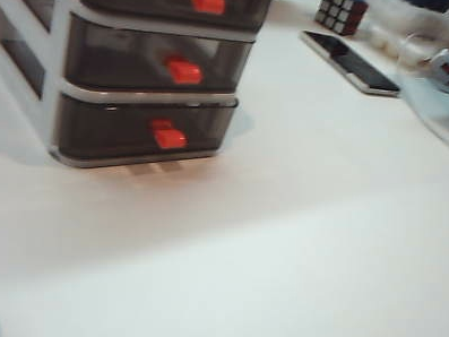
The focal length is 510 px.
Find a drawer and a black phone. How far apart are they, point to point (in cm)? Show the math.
Drawer: pixel (110, 59), depth ≈ 31.4 cm
Black phone: pixel (345, 60), depth ≈ 73.5 cm
Offset across the image ≈ 22.2 cm
Depth offset = 73.5 − 31.4 = 42.1 cm
Straight-line distance = √(offset across the image² + depth offset²) = √(22.2² + 42.1²) = 47.6 cm
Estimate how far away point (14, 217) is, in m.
0.290
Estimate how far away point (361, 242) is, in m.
0.401
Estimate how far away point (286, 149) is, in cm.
47.9
